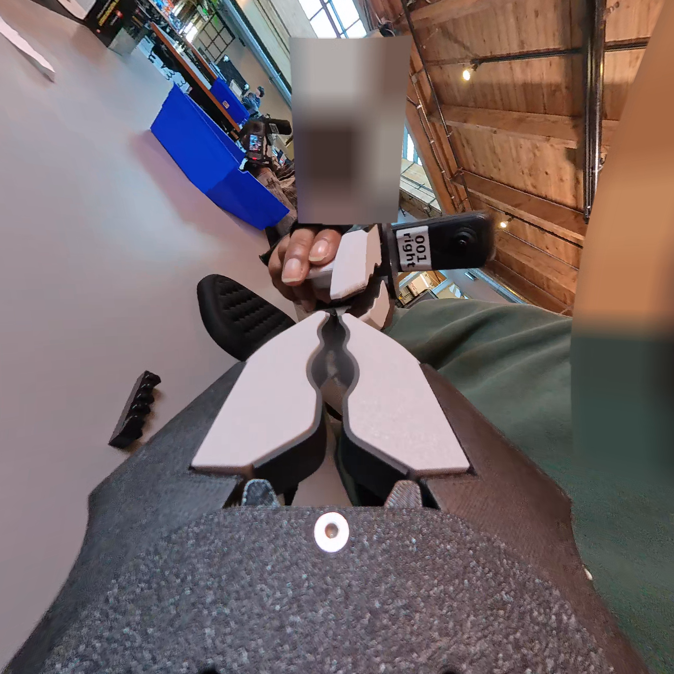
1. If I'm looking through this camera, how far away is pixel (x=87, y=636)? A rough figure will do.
It's roughly 4 cm from the lens.
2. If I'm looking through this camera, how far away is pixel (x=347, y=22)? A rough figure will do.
It's roughly 463 cm from the lens.
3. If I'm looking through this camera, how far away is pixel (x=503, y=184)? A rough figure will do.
It's roughly 461 cm from the lens.
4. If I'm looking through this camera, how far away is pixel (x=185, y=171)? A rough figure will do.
It's roughly 57 cm from the lens.
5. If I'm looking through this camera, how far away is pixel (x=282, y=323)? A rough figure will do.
It's roughly 40 cm from the lens.
